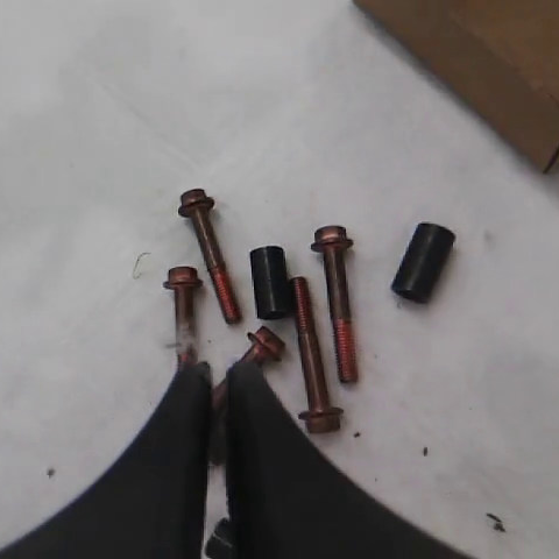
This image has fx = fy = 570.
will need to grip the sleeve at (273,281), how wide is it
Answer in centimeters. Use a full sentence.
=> The width across the sleeve at (273,281) works out to 1.8 centimetres.
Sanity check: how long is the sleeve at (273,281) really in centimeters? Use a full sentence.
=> At full length, the sleeve at (273,281) measures close to 3.7 centimetres.
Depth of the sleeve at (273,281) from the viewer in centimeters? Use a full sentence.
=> The sleeve at (273,281) lies at roughly 27.7 centimetres from the camera.
